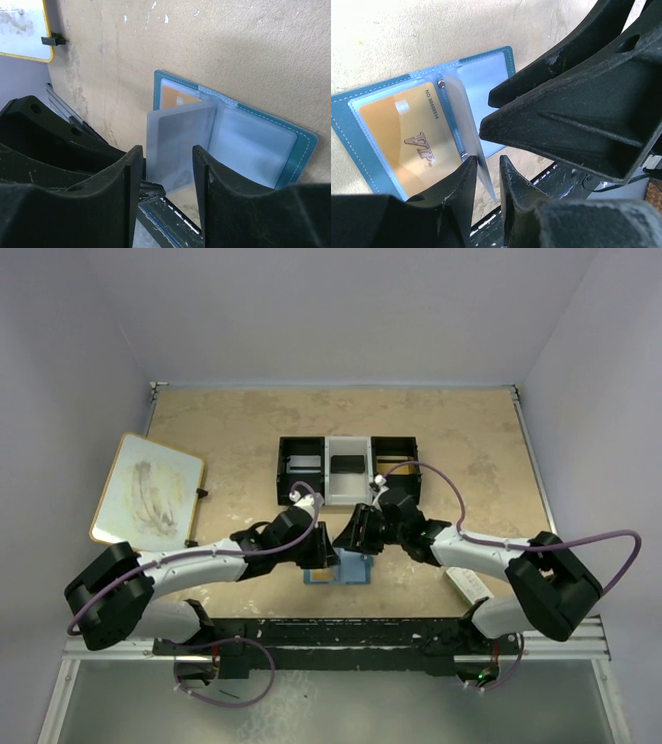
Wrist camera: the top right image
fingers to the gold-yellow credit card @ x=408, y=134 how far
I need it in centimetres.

Approximately 6.9 cm

